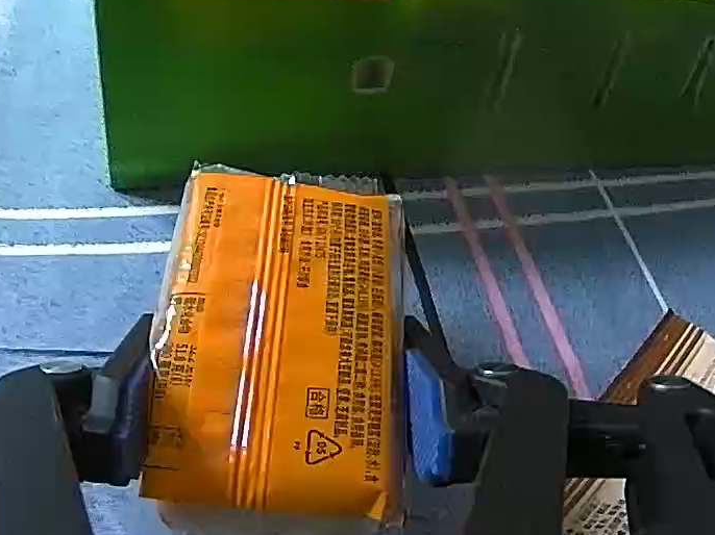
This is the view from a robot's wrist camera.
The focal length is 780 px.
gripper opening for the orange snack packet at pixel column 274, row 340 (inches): 1.6
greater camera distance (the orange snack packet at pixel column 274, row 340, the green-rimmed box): green-rimmed box
